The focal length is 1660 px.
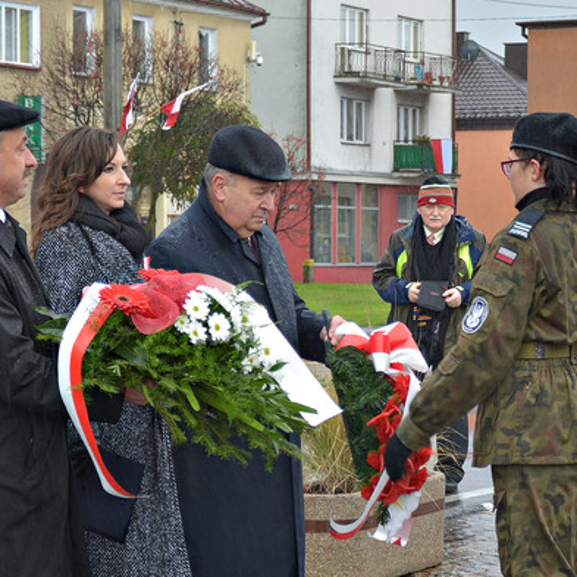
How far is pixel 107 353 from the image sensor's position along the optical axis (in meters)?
4.67

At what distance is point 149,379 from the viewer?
186 inches

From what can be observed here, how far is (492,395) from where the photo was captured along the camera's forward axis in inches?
200

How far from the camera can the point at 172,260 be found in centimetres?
551

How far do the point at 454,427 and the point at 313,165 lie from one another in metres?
43.0

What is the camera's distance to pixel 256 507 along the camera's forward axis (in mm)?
5377

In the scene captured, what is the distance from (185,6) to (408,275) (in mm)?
37294

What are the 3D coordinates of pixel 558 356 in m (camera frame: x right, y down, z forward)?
(0.83, 0.21, 5.07)

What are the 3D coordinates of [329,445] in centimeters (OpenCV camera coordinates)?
(20, 78, 817)

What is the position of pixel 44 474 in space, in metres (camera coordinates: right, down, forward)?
(-0.69, 0.53, 4.66)

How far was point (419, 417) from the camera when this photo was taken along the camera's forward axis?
5122 mm

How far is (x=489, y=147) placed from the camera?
2543 inches

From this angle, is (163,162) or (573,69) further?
(573,69)

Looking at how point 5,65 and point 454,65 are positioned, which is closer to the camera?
point 5,65

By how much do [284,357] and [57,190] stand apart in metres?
0.94

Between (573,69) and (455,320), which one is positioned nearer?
(455,320)

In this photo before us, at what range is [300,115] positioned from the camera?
5385 cm

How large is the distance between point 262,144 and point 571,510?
156cm

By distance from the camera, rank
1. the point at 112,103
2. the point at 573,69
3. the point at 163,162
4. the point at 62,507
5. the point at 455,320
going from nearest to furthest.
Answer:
the point at 62,507, the point at 455,320, the point at 112,103, the point at 163,162, the point at 573,69

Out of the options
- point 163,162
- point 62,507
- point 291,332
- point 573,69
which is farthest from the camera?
point 573,69

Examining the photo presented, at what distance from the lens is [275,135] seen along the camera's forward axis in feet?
167

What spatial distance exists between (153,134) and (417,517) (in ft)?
85.7

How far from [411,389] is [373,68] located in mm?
50999
